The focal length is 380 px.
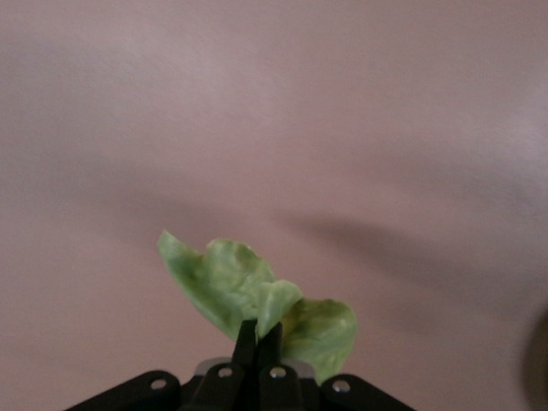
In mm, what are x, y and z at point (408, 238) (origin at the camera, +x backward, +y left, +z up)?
(-330, -118, -28)

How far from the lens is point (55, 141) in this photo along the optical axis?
0.352 m

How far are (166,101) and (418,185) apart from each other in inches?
8.92

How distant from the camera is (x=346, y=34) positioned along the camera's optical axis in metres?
0.300

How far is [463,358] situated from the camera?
1.141 feet

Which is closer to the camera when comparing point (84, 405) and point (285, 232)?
point (84, 405)

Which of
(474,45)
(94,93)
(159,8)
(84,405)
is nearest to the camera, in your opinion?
(84,405)

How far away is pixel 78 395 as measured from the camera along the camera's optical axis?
16.38 inches

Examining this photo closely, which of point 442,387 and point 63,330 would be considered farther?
point 63,330

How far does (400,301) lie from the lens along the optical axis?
1.126 ft

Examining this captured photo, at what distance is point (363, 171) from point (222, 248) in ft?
0.568

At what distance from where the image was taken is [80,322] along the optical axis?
394mm

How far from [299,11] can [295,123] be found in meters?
0.087

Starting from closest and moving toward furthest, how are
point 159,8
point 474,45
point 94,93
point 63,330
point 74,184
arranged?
point 474,45
point 159,8
point 94,93
point 74,184
point 63,330

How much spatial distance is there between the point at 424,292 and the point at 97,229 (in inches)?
12.21

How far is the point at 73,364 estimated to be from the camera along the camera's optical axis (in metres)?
0.407

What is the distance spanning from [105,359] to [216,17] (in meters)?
0.350

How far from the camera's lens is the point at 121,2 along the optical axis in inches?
12.46

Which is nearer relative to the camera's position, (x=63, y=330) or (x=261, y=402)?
(x=261, y=402)

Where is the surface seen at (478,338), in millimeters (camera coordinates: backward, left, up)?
(-342, -188, -122)

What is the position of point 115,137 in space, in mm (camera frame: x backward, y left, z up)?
(-344, 141, 61)

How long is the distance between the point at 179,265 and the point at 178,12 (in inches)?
8.87

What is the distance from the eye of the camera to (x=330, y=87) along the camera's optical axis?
0.310m
